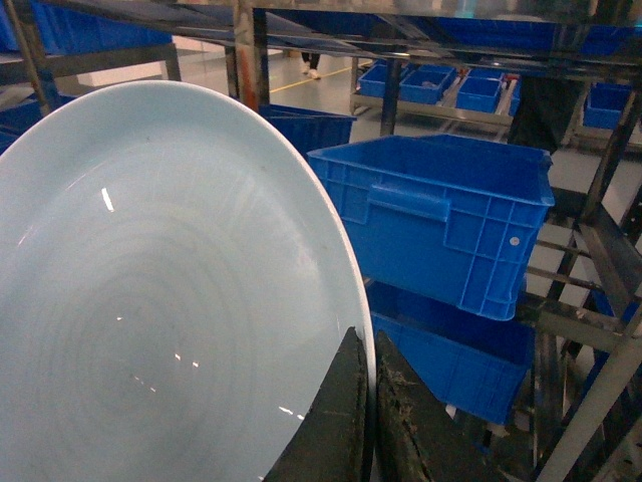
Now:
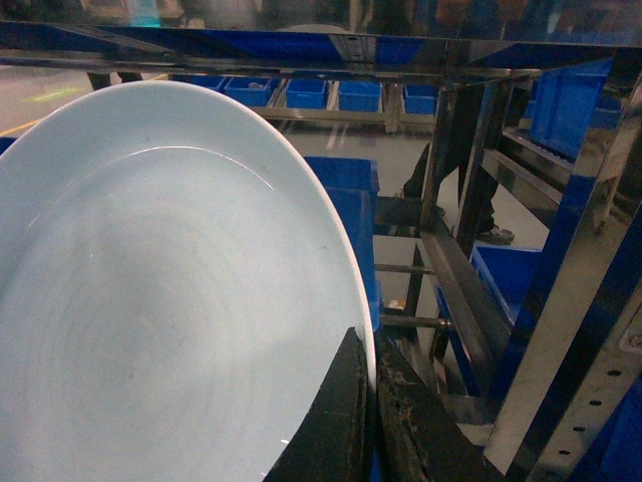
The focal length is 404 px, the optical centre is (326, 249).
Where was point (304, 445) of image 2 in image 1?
on the gripper
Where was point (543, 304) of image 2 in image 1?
out of view
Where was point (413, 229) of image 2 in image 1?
[572, 220]
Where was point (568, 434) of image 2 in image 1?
out of view
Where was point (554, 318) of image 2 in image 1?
out of view
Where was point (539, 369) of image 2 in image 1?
out of view
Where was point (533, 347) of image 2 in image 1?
out of view
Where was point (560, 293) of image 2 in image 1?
out of view
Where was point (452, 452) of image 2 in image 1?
on the gripper
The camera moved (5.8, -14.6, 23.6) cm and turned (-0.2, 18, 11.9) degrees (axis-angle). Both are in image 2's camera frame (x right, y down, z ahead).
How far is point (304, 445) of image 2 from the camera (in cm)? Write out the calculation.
Match in image 1: it moves with the camera, so can't triangulate
Depth by eye ≈ 6.5 cm
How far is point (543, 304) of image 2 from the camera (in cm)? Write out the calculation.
Match in image 1: out of view, so can't triangulate
Depth by eye ≈ 36.2 cm
